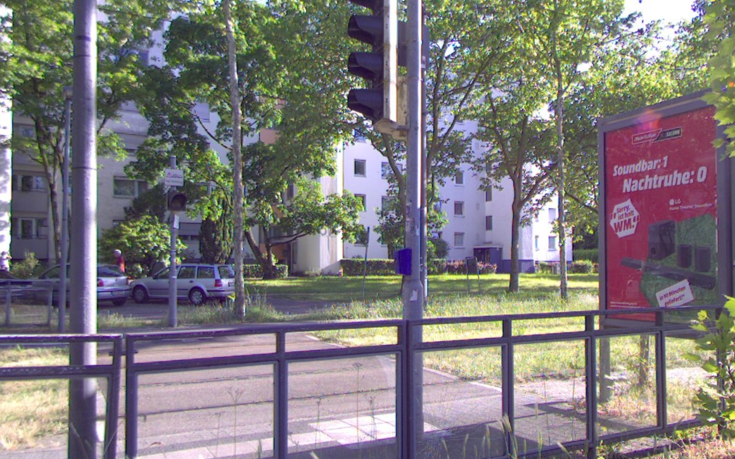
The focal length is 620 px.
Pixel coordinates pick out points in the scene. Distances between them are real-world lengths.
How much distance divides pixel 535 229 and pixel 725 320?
60.9 metres

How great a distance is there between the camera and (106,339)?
10.8m

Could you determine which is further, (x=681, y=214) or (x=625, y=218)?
(x=625, y=218)

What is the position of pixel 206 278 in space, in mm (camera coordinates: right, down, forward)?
(-5586, 1641, 21889)

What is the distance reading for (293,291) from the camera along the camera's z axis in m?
26.1

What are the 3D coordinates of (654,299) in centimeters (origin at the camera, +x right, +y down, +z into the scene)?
(252, 59, 535)

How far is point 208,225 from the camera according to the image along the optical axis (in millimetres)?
40442

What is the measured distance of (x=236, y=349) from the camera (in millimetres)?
9598

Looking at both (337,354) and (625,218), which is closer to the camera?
(625,218)

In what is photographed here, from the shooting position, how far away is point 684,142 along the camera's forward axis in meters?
5.15

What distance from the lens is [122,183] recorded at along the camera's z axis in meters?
42.1

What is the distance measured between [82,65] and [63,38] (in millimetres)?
133

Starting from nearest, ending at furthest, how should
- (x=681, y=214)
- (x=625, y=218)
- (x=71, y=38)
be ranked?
(x=71, y=38)
(x=681, y=214)
(x=625, y=218)

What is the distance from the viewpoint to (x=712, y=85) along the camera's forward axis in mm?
3832

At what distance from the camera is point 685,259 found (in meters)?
5.06

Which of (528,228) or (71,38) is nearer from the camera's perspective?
(71,38)

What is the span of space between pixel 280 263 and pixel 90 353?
108 ft

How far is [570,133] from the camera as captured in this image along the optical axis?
3489 centimetres

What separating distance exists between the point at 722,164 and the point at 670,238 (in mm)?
723

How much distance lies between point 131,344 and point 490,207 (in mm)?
50106

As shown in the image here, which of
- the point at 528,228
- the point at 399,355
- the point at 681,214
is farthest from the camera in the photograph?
the point at 528,228

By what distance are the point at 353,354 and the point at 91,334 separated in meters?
5.39

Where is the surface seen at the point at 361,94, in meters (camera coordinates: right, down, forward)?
(-0.04, -0.95, 4.60)
